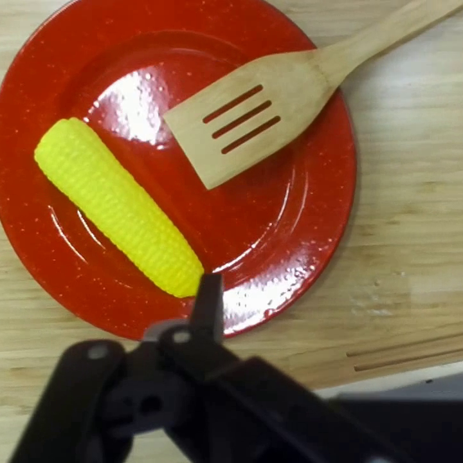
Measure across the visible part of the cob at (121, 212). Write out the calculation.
True size ≈ 4.0 cm
Opposite edges: (101, 232), (144, 190)
Apparent size = sqrt((144 - 101)^2 + (232 - 190)^2) = 60 px
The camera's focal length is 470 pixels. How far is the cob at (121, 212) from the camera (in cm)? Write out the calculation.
Distance = focal length * true size / apparent size = 470 * 4.0 / 60 = 31.3 cm
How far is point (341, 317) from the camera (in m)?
0.36
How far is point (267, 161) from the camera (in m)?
0.34
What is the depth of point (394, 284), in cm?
36.2
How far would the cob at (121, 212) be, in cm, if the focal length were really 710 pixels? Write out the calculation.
Distance = focal length * true size / apparent size = 710 * 4.0 / 60 = 47.3 cm
